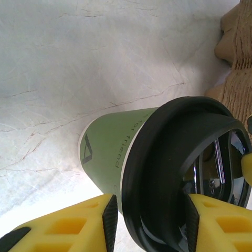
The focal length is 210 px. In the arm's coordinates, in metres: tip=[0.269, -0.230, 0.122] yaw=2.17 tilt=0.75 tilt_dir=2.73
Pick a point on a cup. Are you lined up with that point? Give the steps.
Cup: at (109, 152)
Where the gripper would land if lowered vertically: (149, 204)
Offset right in the picture ≈ -0.002 m
Offset up in the picture ≈ 0.020 m
Picture right, in the arm's axes = (cos(yaw), sin(yaw)) = (cos(2.17), sin(2.17)) = (-0.564, 0.826)
Picture up, in the arm's axes = (-sin(yaw), cos(yaw)) = (-0.826, -0.564)
Move = offset right × picture right + offset up × picture up = -0.002 × (-0.564, 0.826) + 0.020 × (-0.826, -0.564) = (-0.015, -0.013) m
New position = tip + move = (0.269, -0.230) + (-0.015, -0.013) = (0.254, -0.243) m
Distance to move = √((-0.015)² + (-0.013)²) = 0.01985 m
Lined up (within 0.02 m)? 0.01985 < 0.02, so yes
